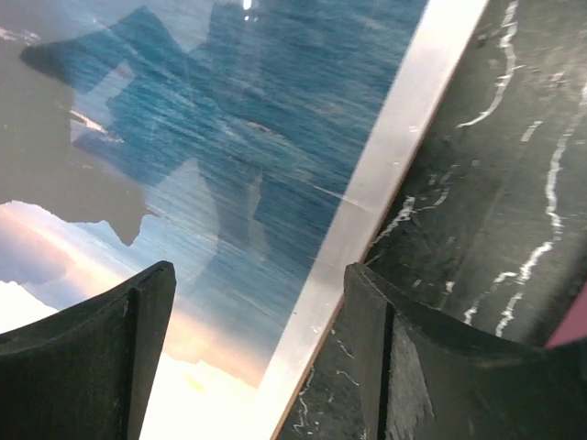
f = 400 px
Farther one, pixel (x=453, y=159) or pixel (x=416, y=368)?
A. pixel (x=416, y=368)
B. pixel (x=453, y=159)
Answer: B.
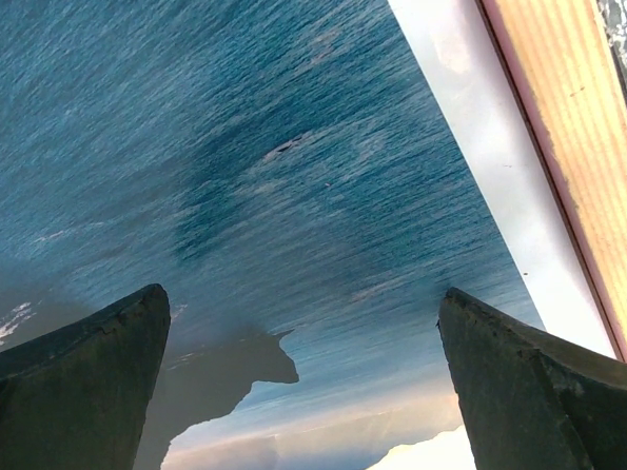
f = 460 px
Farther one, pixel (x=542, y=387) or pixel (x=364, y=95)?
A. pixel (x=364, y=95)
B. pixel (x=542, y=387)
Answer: A.
